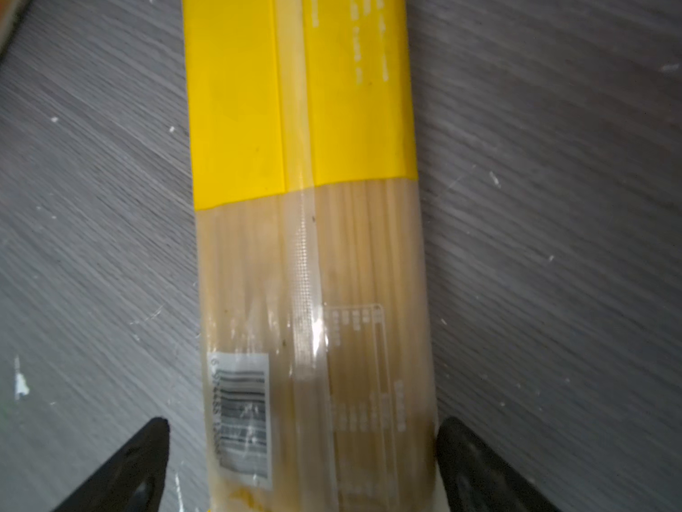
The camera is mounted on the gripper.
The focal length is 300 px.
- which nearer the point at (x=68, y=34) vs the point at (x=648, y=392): point at (x=648, y=392)
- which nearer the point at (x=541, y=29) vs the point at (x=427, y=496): point at (x=427, y=496)
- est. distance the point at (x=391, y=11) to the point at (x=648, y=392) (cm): 13
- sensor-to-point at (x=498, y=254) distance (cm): 11
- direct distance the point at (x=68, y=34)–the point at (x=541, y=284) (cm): 22
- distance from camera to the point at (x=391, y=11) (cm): 9
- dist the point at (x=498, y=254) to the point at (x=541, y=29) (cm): 7
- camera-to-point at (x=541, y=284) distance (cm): 11
